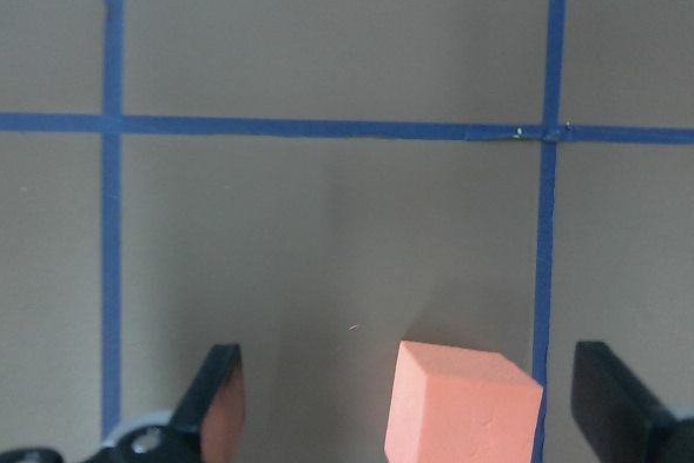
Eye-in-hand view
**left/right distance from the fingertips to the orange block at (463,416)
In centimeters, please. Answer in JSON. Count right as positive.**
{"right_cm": 3}

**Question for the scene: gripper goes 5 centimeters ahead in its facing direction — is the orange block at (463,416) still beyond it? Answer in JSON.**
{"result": true}

